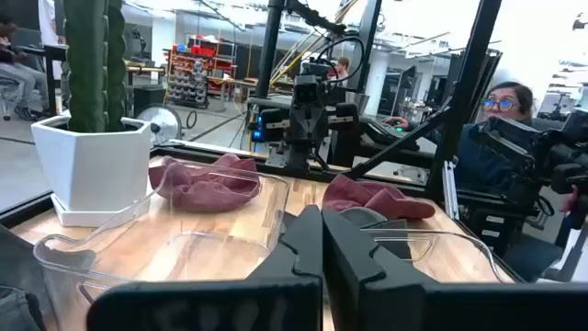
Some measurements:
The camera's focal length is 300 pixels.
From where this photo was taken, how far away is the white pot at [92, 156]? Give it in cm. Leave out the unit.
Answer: 40.3
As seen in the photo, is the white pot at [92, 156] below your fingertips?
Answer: no
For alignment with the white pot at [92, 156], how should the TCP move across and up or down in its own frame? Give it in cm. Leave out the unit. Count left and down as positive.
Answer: (+29.0, +6.7)
